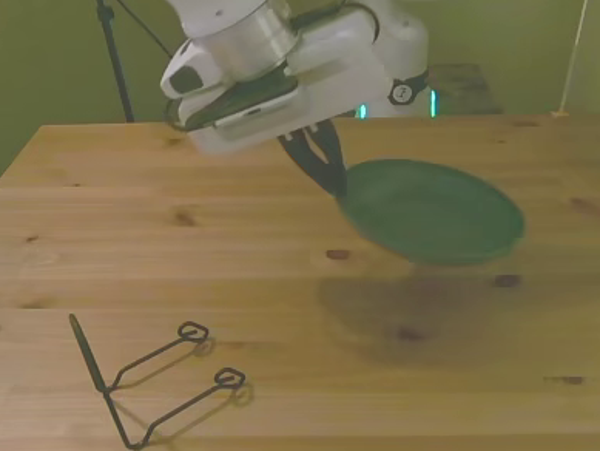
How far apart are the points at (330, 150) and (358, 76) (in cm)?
9.3
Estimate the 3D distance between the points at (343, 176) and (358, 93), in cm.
11.7
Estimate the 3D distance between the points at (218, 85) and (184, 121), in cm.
5.8
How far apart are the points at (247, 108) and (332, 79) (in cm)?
8.5
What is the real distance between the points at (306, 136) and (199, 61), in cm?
12.9
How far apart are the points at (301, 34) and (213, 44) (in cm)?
7.7
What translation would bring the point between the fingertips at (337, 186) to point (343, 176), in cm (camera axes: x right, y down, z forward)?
0.6, -1.0, -1.0
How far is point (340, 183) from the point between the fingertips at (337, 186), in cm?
1.9
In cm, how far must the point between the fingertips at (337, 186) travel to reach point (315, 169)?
3.9
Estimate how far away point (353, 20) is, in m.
0.49
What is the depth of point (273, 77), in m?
0.51
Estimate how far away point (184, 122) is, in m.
0.56
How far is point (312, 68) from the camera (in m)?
0.52
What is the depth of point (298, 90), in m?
0.53
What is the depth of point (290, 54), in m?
0.51
